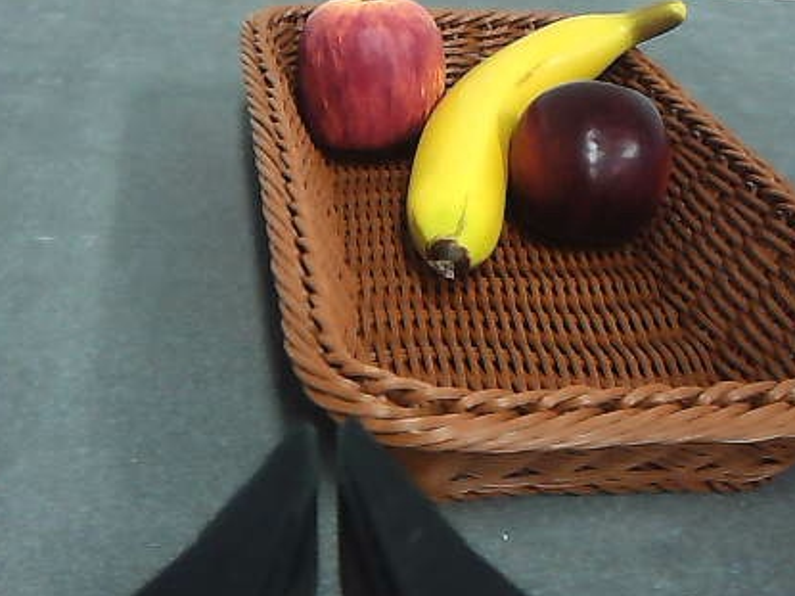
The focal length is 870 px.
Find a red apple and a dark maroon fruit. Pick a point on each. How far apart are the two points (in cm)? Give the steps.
Red apple: at (370, 68), depth ≈ 37.5 cm
Dark maroon fruit: at (587, 160), depth ≈ 33.4 cm
Gap across the image ≈ 9.2 cm
Depth gap = 37.5 − 33.4 = 4.1 cm
Straight-line distance = √(gap across the image² + depth gap²) = √(9.2² + 4.1²) = 10.1 cm
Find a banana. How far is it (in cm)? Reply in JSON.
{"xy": [497, 121], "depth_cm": 36.7}
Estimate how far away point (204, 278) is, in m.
0.342
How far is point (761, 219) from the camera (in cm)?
31.9
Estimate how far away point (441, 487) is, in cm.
24.7
